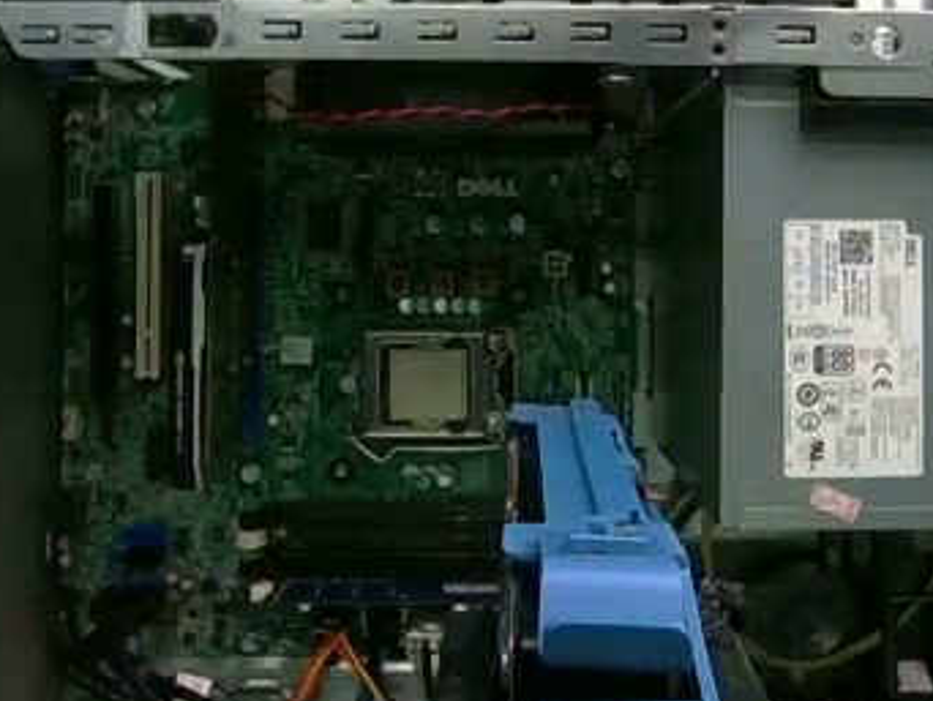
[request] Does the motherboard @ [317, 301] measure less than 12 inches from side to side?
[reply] Yes
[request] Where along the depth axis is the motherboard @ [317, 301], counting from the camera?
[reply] 0.461 metres
